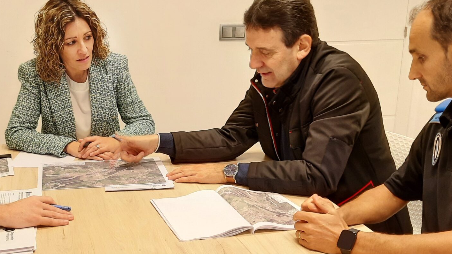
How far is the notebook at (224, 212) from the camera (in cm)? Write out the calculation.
Opposite edges: (163, 218), (295, 204)
True span ≈ 35.5 cm
Span in pixels = √((295 - 163)² + (218 - 204)²) = 133 px
Focal length ≈ 610 px
Distance from the camera = focal length · true span / span in pixels = 610 · 35.5 / 133 = 162.8 cm
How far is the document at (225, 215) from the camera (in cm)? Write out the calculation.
Opposite edges: (162, 217), (293, 203)
True span ≈ 35.2 cm
Span in pixels = √((293 - 162)² + (217 - 203)²) = 132 px
Distance from the camera = focal length · true span / span in pixels = 610 · 35.2 / 132 = 162.7 cm
